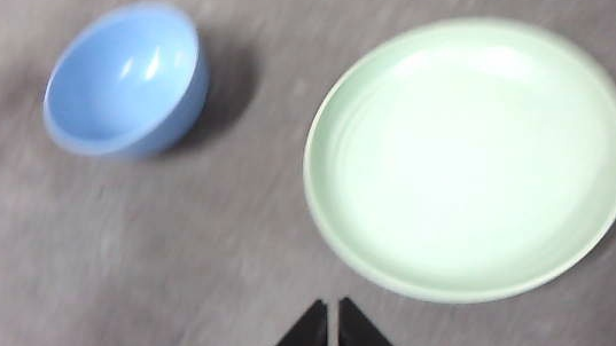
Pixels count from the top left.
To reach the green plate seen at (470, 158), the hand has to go right.
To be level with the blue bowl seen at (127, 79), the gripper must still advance 14.1 inches.
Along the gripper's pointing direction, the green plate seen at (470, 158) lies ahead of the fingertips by 9.0 inches.
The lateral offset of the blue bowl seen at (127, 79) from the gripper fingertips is 7.0 inches left.
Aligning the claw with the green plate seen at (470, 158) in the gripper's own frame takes 3.7 inches right and 1.3 inches down.
